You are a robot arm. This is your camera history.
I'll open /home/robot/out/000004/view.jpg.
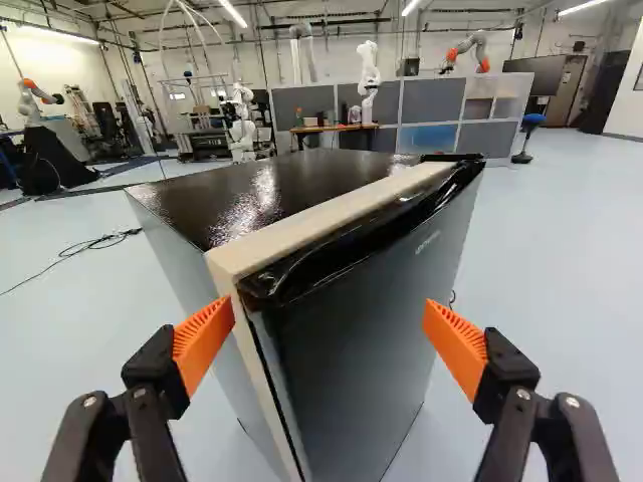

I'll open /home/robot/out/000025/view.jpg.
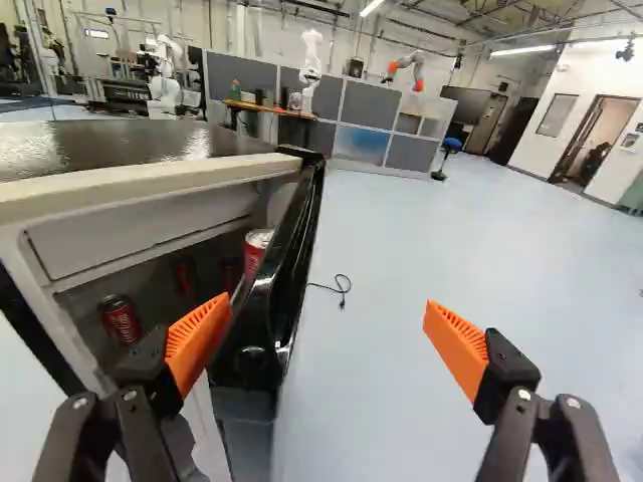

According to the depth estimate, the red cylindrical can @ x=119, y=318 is 47 cm from the camera.
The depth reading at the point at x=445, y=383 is 100 cm.
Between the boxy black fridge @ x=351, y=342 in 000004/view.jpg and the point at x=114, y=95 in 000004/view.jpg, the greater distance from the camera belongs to the point at x=114, y=95 in 000004/view.jpg.
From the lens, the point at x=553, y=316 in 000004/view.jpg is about 114 cm away.
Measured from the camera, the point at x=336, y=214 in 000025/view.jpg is 237 cm away.
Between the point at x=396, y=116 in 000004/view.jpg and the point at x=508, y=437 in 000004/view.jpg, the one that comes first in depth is the point at x=508, y=437 in 000004/view.jpg.
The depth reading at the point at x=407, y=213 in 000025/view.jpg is 272 cm.
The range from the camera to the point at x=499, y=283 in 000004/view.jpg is 137 cm.
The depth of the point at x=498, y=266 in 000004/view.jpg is 152 cm.
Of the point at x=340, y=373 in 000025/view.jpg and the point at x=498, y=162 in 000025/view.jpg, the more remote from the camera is the point at x=498, y=162 in 000025/view.jpg.
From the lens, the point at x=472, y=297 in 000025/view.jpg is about 155 cm away.
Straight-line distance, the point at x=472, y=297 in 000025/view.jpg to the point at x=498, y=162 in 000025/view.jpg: 799 cm.
